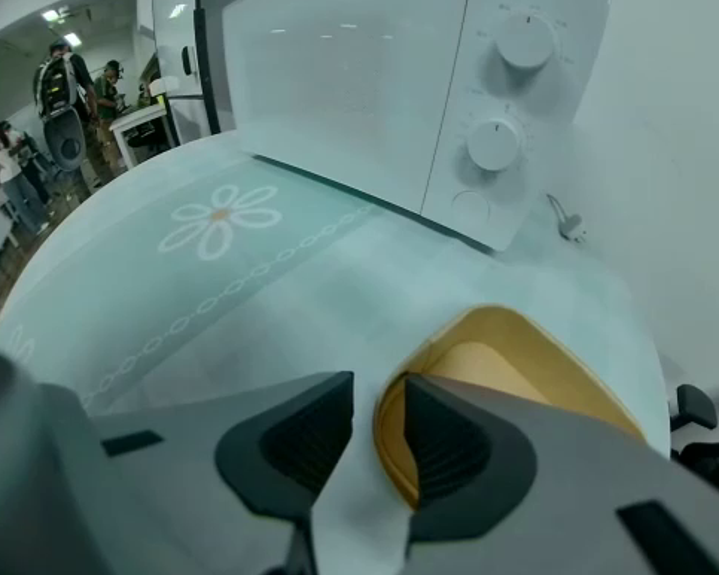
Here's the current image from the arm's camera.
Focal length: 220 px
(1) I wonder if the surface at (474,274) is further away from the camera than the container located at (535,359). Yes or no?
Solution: Yes
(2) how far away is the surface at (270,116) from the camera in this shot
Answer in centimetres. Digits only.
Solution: 25.4
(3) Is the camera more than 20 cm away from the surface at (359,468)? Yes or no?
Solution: No
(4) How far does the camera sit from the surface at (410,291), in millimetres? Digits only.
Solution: 184
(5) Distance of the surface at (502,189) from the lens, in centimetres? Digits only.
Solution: 15.0
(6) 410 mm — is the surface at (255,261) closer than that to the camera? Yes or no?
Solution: Yes
